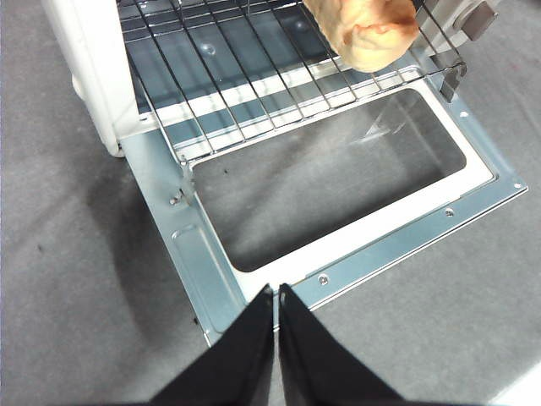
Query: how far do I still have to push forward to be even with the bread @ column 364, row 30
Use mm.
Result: around 172 millimeters
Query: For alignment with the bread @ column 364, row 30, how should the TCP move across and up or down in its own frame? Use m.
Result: right by 0.06 meters; up by 0.09 meters
